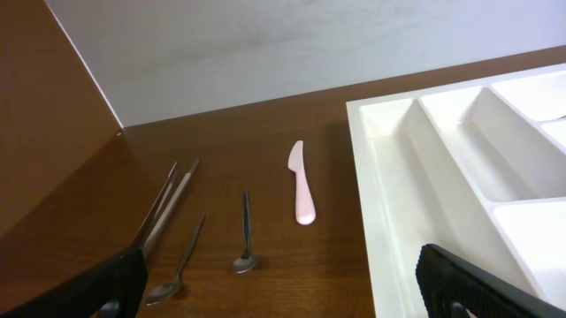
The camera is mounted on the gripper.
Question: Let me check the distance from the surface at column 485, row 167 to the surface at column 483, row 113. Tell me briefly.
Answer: It comes to 9.0 cm.

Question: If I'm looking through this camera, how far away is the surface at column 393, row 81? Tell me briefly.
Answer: Somewhere near 54.0 cm.

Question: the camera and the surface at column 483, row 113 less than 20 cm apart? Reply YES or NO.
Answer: NO

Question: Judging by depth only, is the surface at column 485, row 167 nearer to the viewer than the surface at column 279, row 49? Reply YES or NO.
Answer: YES

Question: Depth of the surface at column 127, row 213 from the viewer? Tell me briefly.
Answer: The camera is 41.0 cm from the surface at column 127, row 213.

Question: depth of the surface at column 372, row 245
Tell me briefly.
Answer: It's roughly 20.4 cm from the lens.

